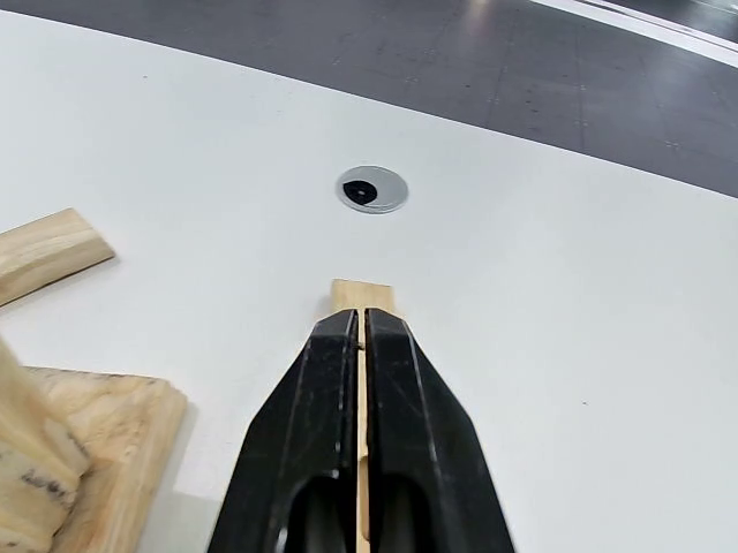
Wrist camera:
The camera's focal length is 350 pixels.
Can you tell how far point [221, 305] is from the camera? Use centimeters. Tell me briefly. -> From the lens, point [221, 305] is about 21.1 centimeters away.
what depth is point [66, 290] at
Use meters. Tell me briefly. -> The distance from the camera to point [66, 290] is 0.207 meters.
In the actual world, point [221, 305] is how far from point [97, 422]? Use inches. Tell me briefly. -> The real-world distance between point [221, 305] and point [97, 422] is approximately 3.3 inches.
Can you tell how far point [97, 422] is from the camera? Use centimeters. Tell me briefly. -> Point [97, 422] sits 14.4 centimeters from the camera.
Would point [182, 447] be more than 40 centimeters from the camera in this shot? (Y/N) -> N
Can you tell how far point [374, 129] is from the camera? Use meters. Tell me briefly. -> Point [374, 129] has a depth from the camera of 0.343 meters.
